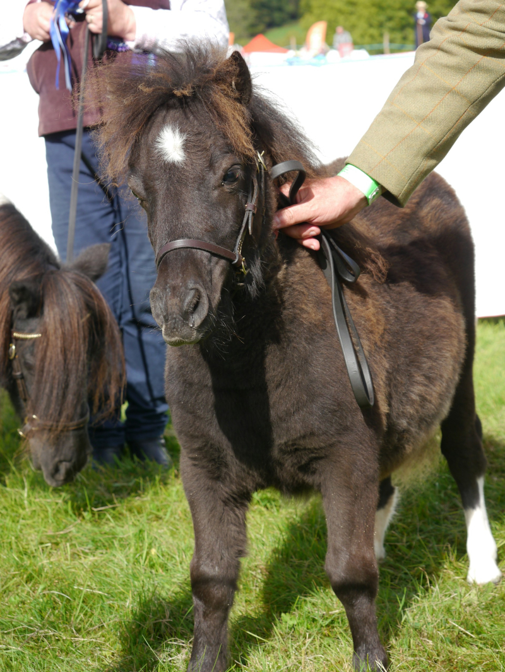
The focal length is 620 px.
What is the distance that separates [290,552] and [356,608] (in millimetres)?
972

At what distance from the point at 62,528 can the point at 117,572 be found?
0.67 metres

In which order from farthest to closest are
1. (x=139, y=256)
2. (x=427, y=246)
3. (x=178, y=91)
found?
(x=139, y=256) → (x=427, y=246) → (x=178, y=91)

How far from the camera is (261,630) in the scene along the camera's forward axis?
99.5 inches

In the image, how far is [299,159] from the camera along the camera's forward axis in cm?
215

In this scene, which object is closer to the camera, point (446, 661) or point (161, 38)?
point (446, 661)

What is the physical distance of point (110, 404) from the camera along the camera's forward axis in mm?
3645

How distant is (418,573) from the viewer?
293 cm

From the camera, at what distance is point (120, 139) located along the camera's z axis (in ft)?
6.14

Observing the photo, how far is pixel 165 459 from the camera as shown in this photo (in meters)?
4.19

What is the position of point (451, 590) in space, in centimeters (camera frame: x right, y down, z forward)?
(89, 113, 276)

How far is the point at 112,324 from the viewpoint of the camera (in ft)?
11.6

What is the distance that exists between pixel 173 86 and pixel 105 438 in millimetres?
2863

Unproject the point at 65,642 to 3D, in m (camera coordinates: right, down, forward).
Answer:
(-0.76, 1.25, 2.52)

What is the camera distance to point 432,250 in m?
2.86

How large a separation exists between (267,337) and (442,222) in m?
1.45

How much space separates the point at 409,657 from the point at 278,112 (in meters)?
2.02

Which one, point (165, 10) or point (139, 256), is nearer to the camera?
point (165, 10)

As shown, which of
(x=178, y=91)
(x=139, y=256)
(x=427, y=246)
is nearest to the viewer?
(x=178, y=91)

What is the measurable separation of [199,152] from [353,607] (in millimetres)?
1539

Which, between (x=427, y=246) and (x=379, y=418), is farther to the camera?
(x=427, y=246)

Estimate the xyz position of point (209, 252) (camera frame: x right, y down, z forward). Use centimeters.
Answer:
(-12, -23, 172)

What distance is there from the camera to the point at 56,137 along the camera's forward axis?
145 inches
